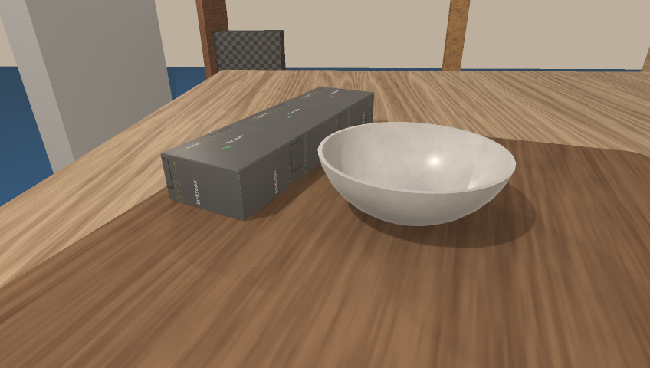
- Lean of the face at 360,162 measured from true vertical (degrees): 41
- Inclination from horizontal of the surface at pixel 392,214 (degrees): 54
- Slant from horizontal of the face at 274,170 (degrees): 90
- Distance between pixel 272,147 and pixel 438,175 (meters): 0.137
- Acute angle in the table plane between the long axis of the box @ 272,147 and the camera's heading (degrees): 27
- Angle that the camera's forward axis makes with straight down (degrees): 64
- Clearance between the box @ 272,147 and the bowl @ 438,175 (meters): 0.028
